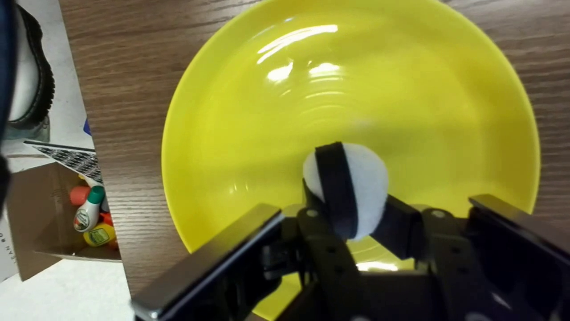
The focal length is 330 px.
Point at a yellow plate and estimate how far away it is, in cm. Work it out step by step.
Location: (379, 74)
Endpoints: (164, 133), (524, 90)
Apparent size = sqrt((524 - 164)**2 + (133 - 90)**2) = 363 px
Physical size ~ 18.3 cm
Depth = focal length * physical size / apparent size = 330 * 18.3 / 363 = 16.6 cm
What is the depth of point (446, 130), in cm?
17.6
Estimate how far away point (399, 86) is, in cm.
17.7
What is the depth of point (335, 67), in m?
0.181
